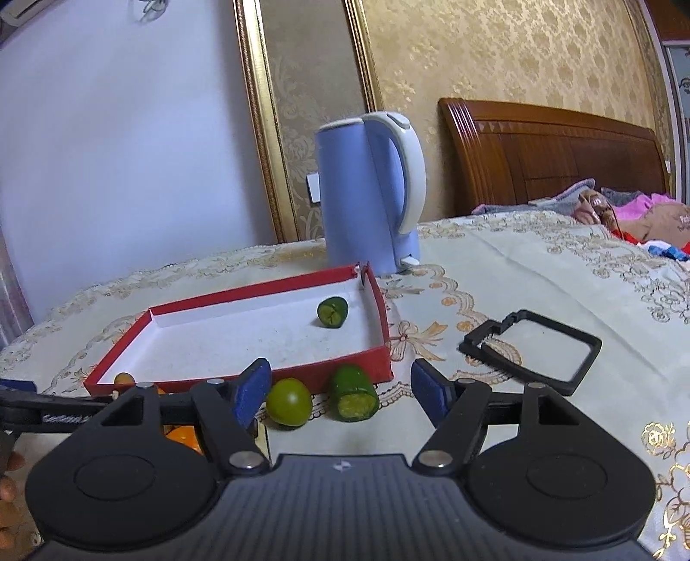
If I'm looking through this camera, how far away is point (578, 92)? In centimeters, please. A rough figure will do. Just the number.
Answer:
105
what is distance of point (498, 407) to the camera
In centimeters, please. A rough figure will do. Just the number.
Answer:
8
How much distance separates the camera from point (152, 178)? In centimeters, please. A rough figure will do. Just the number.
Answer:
93
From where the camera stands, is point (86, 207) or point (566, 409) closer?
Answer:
point (566, 409)
